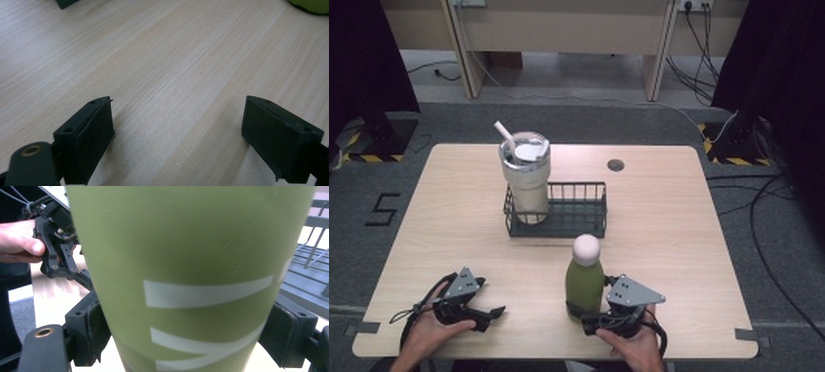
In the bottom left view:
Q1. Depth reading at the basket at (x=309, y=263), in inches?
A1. The basket at (x=309, y=263) has a depth from the camera of 9.2 inches.

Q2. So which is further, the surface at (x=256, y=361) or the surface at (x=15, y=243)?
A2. Out of the surface at (x=256, y=361) and the surface at (x=15, y=243), the one further from the camera is the surface at (x=15, y=243).

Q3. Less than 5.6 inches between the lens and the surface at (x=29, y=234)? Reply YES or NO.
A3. NO

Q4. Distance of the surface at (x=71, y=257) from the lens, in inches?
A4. Relative to the camera, the surface at (x=71, y=257) sits at a depth of 9.1 inches.

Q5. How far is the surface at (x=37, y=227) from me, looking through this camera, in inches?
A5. The distance from the camera to the surface at (x=37, y=227) comes out to 8.6 inches.

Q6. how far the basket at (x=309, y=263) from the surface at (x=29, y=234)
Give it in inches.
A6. The basket at (x=309, y=263) and the surface at (x=29, y=234) sit about 15.1 inches from each other.

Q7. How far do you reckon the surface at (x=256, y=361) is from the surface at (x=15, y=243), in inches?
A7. The vector from the surface at (x=256, y=361) to the surface at (x=15, y=243) has a length of 12.2 inches.

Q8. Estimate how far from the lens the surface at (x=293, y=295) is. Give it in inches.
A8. The z-distance from the camera to the surface at (x=293, y=295) is 8.1 inches.

